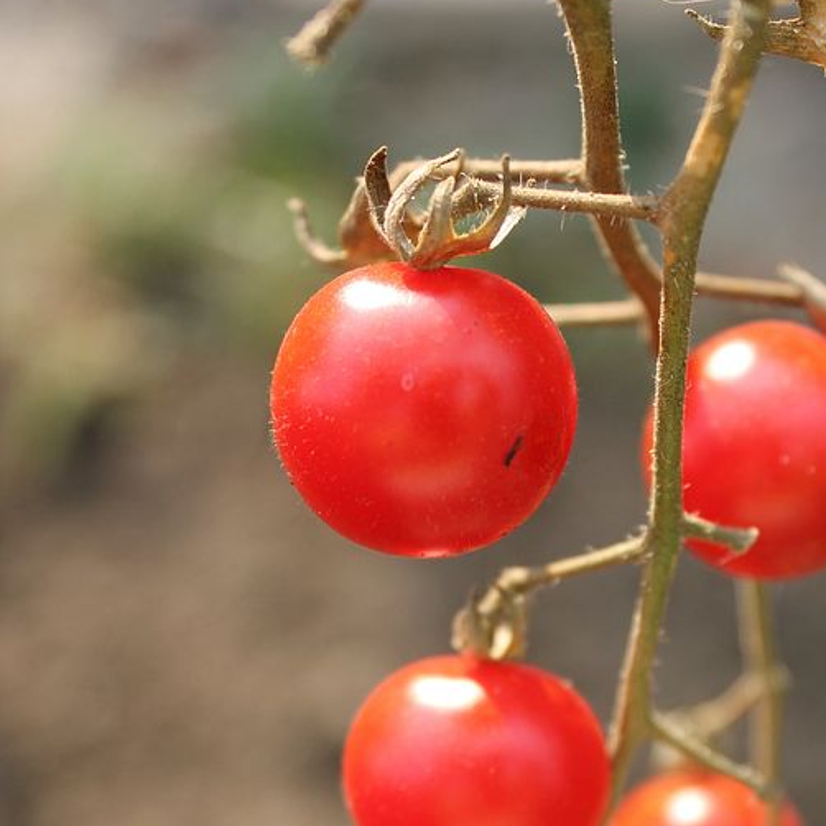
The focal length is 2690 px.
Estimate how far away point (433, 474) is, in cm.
23.8
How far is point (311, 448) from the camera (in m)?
0.240
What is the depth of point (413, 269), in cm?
23.7
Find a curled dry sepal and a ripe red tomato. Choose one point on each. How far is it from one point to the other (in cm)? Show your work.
Curled dry sepal: pixel (410, 226), depth: about 23.5 cm
Ripe red tomato: pixel (422, 408), depth: about 23.6 cm
Offset in the image plane: about 1.6 cm
Depth offset = 23.6 - 23.5 = 0.1 cm
Total distance = sqrt(offset in the image plane^2 + depth offset^2) = sqrt(1.6^2 + 0.1^2) = 1.6 cm
